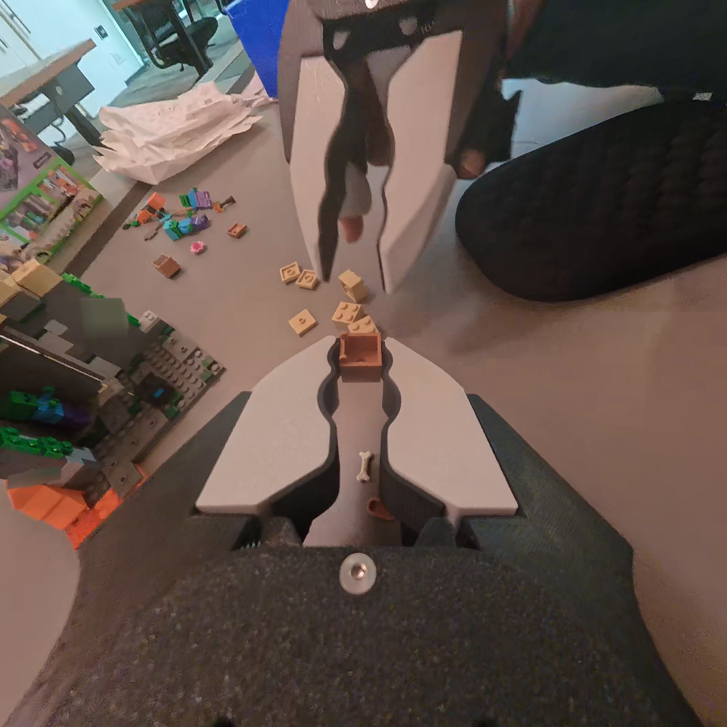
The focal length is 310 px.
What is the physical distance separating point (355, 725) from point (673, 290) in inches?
8.81

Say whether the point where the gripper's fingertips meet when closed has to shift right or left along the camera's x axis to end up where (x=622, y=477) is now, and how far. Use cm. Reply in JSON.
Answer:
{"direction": "right", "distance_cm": 11.1}

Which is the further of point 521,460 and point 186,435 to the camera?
point 186,435

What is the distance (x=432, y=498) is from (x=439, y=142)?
0.124 meters

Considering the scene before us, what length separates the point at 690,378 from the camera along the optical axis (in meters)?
0.140

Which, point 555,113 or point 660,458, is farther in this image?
point 555,113

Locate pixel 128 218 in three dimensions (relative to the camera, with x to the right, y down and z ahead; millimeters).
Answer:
(-307, -189, 398)

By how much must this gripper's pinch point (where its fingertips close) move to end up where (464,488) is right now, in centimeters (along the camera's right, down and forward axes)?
(2.3, 3.7, -7.7)

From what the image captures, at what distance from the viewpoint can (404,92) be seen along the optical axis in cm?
11.8

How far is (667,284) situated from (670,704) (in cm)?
19.6

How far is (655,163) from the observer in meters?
0.182

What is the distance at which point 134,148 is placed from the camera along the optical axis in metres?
0.444

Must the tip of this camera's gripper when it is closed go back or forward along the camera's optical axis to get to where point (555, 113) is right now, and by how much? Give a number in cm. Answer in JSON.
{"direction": "forward", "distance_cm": 12.3}

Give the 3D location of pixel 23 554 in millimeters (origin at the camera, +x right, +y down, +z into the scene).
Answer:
(-210, 118, 188)

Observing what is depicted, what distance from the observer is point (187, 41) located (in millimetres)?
2280

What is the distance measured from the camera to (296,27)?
0.133 m

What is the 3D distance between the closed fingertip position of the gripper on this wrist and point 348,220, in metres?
0.086

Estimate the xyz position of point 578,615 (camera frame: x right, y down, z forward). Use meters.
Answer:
(0.032, 0.037, 0.045)

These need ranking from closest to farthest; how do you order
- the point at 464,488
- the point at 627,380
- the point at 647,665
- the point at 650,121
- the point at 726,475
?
the point at 647,665
the point at 464,488
the point at 726,475
the point at 627,380
the point at 650,121

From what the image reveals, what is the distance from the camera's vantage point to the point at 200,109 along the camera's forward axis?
441 mm

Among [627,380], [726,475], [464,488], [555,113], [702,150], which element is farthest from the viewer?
[555,113]

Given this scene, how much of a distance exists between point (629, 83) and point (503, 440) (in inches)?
10.59

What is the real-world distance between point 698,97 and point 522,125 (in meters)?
0.116

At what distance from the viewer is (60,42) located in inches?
145.35

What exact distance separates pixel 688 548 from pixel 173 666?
165 millimetres

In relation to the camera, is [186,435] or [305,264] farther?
[305,264]

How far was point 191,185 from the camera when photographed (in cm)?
39.9
